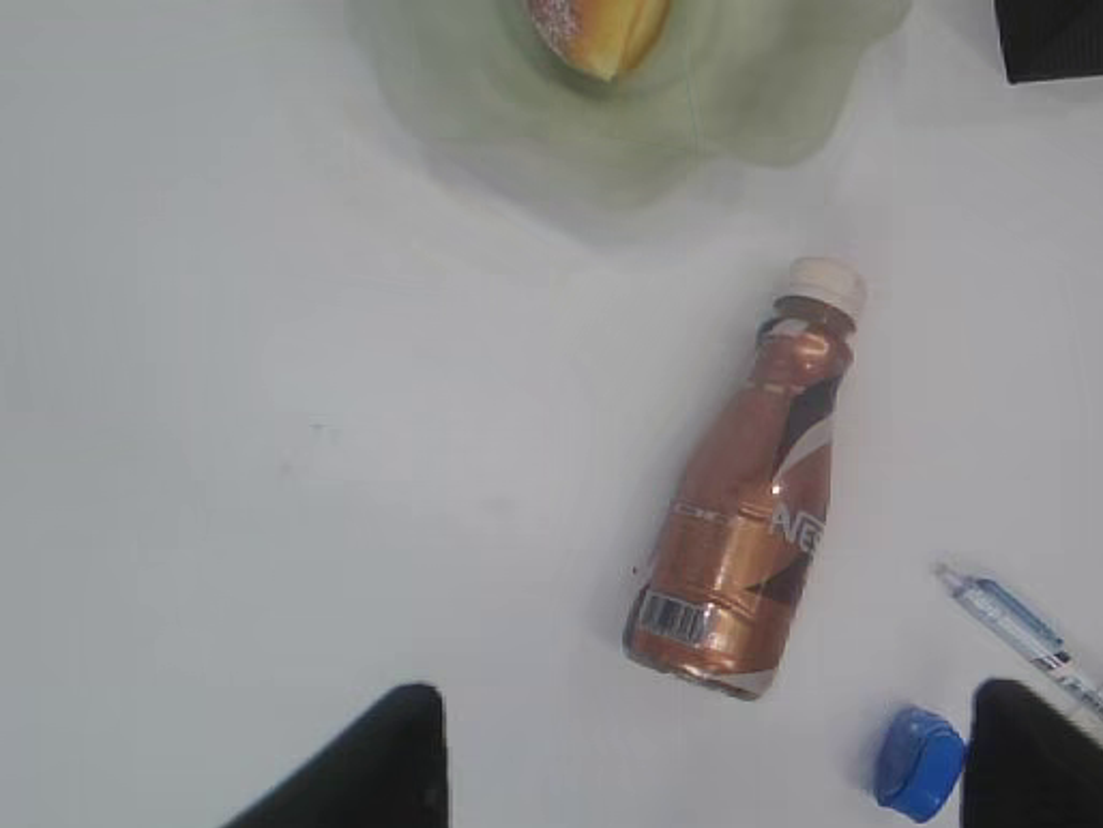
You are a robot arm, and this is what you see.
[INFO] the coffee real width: 52 mm.
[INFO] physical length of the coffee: 160 mm.
